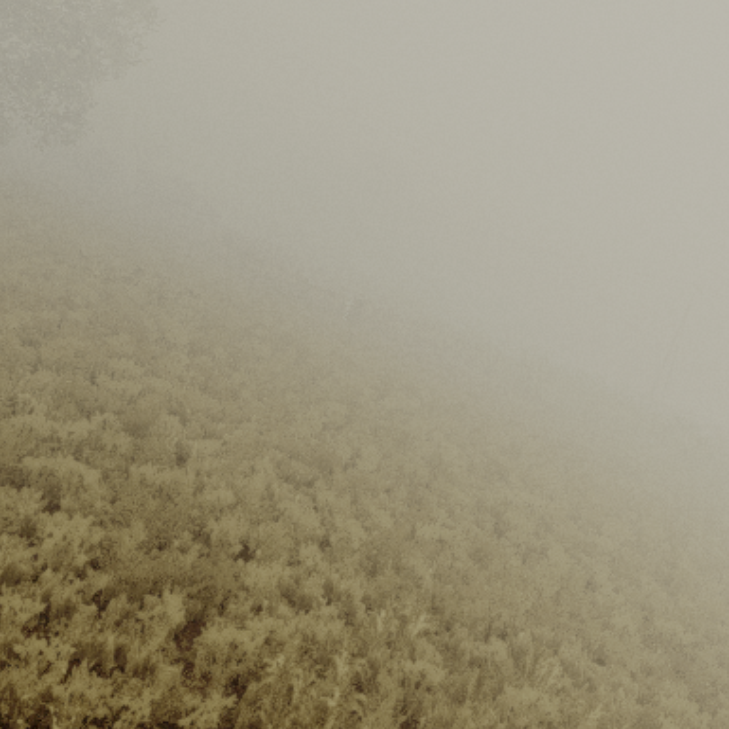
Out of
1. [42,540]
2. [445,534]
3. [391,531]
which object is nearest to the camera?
[42,540]

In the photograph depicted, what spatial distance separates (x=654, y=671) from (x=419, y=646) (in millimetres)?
4494

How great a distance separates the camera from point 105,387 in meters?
12.6

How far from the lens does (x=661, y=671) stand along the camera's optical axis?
989 cm

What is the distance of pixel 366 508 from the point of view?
36.7 feet

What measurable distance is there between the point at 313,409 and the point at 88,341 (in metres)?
5.08

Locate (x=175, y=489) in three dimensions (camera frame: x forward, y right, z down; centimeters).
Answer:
(942, -268, 176)

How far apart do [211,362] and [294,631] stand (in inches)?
389

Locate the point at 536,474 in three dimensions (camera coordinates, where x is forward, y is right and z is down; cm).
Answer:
(1718, 498, 307)

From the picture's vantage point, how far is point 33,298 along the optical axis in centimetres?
1516

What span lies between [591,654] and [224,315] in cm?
1701

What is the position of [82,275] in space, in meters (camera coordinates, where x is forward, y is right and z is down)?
(19.89, -8.70, -2.90)

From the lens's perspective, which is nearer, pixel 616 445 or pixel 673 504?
pixel 673 504

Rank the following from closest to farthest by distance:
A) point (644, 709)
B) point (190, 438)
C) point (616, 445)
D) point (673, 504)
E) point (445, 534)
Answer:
point (644, 709), point (445, 534), point (190, 438), point (673, 504), point (616, 445)

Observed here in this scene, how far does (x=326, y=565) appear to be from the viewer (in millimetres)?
8863

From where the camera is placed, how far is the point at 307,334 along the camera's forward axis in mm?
25182

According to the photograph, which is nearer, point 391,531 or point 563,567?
point 391,531

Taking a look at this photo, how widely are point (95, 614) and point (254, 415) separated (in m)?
6.98

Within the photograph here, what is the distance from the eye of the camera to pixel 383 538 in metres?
9.98

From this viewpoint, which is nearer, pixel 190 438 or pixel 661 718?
pixel 661 718

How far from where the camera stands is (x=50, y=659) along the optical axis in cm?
596
